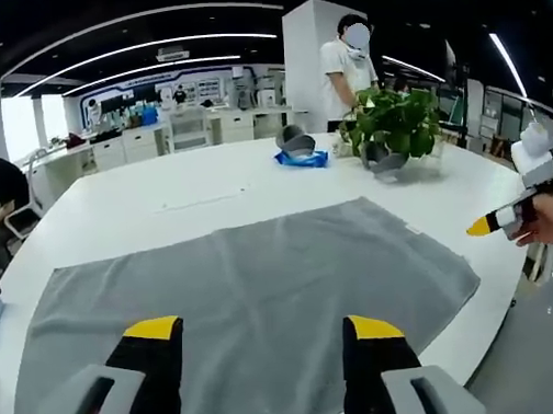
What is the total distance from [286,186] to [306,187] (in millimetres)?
51

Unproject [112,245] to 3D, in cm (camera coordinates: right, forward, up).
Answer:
(-32.3, 37.2, -7.4)

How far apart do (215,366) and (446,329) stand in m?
0.276

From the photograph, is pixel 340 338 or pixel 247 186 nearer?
pixel 340 338

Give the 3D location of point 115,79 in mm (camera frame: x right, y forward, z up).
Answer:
(-4476, 4632, 3644)

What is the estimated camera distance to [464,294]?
24.3cm

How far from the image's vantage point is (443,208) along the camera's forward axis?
0.476m

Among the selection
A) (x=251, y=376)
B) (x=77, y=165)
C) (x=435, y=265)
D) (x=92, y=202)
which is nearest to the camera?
(x=251, y=376)

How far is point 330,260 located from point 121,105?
612.3cm

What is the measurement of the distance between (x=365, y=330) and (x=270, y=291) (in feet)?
0.715

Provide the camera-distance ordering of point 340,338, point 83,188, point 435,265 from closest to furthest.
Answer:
point 340,338
point 435,265
point 83,188

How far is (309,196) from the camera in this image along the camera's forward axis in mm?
541

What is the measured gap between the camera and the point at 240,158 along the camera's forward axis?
85.2 cm

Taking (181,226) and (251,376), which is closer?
(251,376)

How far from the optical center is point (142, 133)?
2221 millimetres

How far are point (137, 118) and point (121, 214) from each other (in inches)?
126.56

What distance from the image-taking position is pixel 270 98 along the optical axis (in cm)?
346.5

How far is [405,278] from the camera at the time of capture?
0.291m

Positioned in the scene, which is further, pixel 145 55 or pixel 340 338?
pixel 145 55

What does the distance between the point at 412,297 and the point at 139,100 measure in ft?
20.507

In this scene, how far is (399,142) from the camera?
616 millimetres

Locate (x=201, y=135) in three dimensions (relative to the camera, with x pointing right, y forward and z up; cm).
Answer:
(-87.1, 252.8, 84.1)

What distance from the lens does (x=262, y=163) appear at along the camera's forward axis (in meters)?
0.781
